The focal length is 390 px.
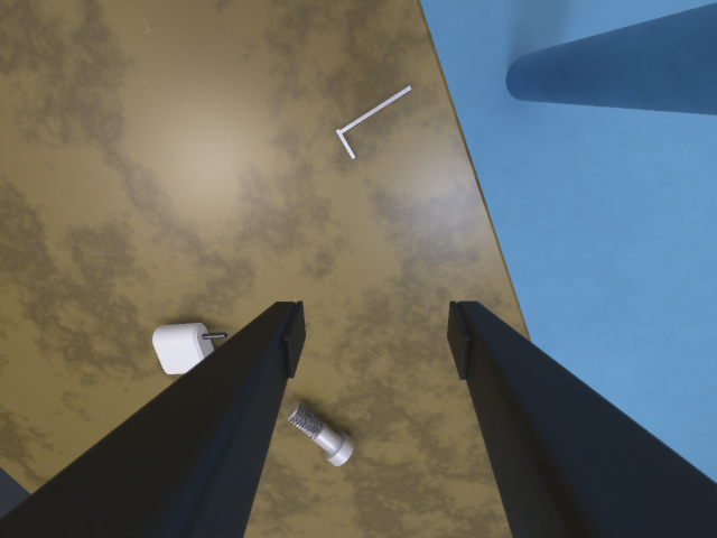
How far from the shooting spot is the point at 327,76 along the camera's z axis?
0.218m

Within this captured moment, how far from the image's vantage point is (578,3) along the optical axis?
74.9cm

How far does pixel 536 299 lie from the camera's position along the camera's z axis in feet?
3.341

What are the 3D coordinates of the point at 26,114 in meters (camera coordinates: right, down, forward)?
(-0.204, -0.095, 0.239)

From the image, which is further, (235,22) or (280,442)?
(280,442)

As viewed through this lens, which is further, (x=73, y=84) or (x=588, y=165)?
(x=588, y=165)

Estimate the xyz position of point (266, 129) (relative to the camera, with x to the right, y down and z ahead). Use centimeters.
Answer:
(-5.5, -8.4, 23.3)

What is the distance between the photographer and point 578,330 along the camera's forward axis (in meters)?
1.047

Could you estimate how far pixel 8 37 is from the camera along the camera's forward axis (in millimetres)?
221

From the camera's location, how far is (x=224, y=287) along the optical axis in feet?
0.919

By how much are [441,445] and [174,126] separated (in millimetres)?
314

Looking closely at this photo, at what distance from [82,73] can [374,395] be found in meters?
0.290

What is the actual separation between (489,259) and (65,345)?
0.335m

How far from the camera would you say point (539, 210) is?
0.920 meters

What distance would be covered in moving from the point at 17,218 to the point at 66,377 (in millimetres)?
140

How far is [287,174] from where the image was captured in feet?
0.797

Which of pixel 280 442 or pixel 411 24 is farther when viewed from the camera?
pixel 280 442
